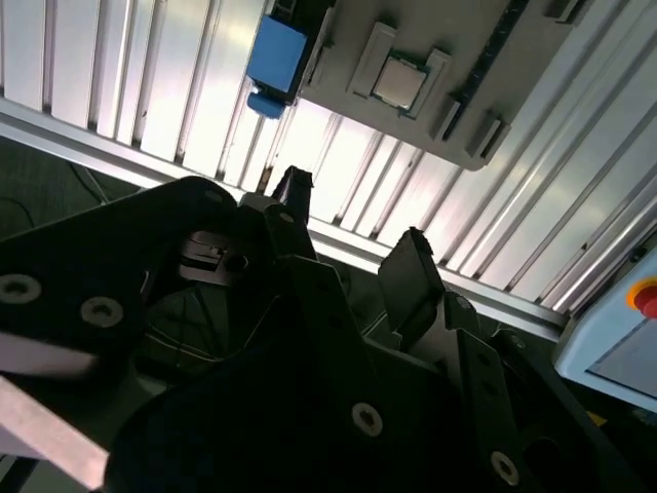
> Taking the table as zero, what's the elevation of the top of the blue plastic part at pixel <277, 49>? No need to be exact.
roughly 6 inches
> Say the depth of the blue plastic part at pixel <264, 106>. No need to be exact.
roughly 7 inches
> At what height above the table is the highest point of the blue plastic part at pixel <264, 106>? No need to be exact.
roughly 7 inches
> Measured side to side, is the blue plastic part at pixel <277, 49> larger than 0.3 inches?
yes
